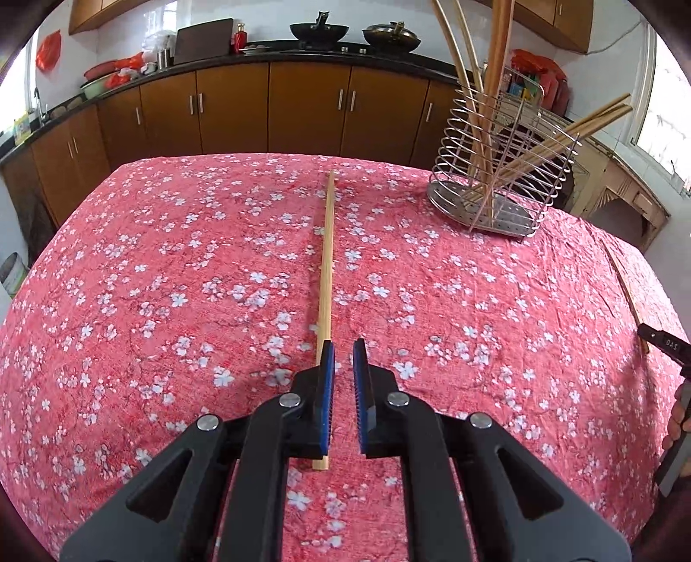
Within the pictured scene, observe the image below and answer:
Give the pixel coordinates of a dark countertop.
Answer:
[276, 54]

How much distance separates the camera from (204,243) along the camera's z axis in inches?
6.89

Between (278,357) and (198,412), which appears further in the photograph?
(278,357)

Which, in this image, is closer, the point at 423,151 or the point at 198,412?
the point at 198,412

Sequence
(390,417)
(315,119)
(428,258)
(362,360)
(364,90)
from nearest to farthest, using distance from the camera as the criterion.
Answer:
(390,417) < (362,360) < (428,258) < (364,90) < (315,119)

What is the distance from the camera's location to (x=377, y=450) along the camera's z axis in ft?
0.204

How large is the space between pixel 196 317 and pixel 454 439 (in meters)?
0.140

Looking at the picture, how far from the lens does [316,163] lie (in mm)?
279

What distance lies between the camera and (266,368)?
0.404 feet

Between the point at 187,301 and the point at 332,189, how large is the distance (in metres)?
0.160

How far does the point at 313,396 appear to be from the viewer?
0.259 feet

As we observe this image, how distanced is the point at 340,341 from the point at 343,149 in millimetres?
1270

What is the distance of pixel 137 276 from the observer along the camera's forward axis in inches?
5.76

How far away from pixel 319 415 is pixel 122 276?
17.5 centimetres

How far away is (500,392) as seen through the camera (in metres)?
0.125

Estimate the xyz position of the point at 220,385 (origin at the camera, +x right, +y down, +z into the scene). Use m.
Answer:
(-0.060, 0.051, 0.113)

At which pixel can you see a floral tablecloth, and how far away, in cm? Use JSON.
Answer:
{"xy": [172, 281], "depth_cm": 14.9}

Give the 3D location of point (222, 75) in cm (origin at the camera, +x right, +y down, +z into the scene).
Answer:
(-55.7, -93.4, 85.0)

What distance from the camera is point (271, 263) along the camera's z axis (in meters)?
0.171
